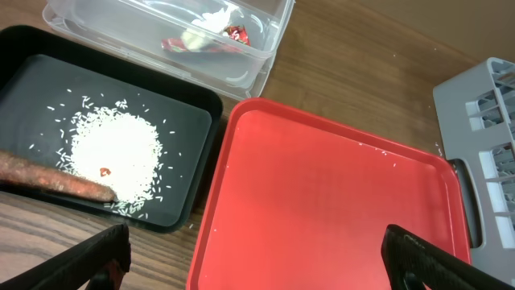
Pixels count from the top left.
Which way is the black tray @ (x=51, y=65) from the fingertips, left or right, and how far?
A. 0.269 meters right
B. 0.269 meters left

B.

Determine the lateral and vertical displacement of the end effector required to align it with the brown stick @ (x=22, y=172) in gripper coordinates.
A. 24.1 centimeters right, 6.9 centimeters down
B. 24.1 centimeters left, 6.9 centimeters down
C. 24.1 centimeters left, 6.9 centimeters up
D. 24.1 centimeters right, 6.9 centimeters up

B.

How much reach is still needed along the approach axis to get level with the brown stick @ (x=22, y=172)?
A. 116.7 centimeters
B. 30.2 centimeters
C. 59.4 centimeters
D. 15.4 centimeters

D.

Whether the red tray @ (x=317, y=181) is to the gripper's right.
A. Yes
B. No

A.

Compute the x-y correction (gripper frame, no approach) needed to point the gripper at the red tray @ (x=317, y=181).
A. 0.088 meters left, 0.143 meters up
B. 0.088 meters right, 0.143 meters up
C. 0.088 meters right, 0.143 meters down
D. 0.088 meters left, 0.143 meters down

C.

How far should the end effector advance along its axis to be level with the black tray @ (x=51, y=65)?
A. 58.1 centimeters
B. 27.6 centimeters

B.

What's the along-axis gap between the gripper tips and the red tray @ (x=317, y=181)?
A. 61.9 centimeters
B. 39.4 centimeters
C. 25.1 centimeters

C.

